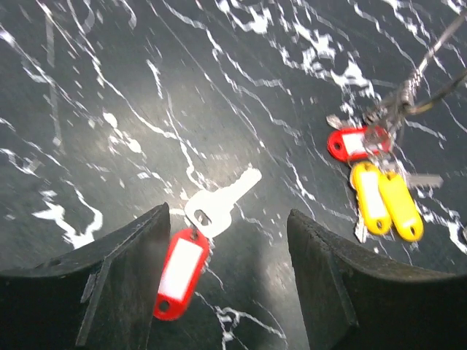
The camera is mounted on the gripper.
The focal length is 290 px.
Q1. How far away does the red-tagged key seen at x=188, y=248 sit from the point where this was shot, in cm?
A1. I'd say 15.8 centimetres.

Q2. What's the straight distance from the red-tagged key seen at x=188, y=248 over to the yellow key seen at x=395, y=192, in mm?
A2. Somewhere around 140 millimetres.

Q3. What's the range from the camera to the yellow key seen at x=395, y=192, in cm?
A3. Depth: 18.9 centimetres.

